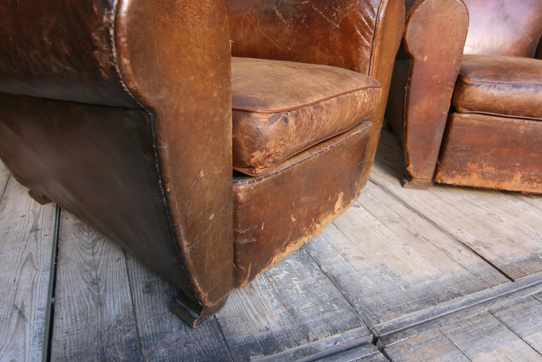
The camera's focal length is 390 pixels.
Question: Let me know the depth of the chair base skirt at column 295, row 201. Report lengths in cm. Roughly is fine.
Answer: I'd estimate 106 cm.

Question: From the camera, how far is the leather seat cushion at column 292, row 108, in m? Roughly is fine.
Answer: Approximately 0.89 m.

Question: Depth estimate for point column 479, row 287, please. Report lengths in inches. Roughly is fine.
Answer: I'd say 45 in.

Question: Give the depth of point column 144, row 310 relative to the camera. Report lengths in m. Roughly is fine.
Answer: I'd say 1.02 m.

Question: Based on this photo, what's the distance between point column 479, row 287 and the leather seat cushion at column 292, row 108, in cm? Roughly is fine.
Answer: Just about 79 cm.

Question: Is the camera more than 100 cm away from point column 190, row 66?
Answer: No.

